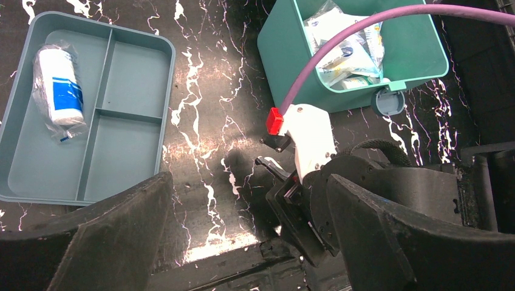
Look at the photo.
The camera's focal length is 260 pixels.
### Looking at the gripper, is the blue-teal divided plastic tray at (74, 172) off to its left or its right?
left

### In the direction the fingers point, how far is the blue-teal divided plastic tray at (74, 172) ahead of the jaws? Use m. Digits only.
0.085

